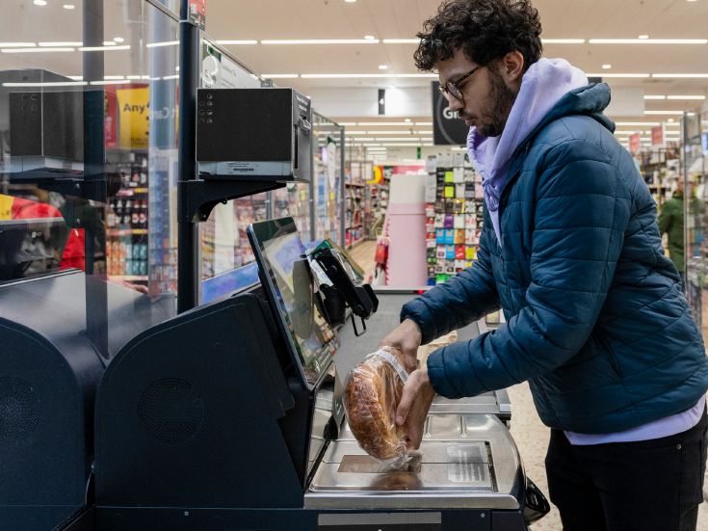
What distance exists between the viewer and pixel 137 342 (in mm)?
1280

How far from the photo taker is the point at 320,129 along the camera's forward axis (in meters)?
6.29

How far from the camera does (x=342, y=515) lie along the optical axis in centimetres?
125

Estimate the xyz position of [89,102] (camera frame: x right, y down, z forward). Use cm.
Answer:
(-64, -40, 175)

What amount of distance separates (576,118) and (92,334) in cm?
108

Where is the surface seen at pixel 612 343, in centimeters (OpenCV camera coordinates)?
(46, 14, 127)

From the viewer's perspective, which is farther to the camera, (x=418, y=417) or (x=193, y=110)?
(x=193, y=110)

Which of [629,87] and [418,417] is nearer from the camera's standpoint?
[418,417]

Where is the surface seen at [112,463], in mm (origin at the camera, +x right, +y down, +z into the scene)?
(-431, 353, 1289)

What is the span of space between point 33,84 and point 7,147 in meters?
0.19

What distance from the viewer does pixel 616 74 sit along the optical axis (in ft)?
45.5

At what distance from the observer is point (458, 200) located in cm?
787

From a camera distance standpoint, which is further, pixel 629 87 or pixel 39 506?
pixel 629 87

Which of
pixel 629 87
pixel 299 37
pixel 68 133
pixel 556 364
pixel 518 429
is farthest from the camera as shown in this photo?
pixel 629 87

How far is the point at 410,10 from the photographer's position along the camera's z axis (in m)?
9.42

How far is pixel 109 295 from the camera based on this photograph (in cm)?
177

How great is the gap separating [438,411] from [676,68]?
535 inches

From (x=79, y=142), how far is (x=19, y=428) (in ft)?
2.43

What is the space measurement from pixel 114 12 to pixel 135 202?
2.27 ft

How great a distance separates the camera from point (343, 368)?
6.89 ft

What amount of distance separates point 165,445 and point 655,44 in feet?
38.8

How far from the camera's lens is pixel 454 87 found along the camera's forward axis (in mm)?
1353

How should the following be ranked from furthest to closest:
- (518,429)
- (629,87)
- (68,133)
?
1. (629,87)
2. (518,429)
3. (68,133)
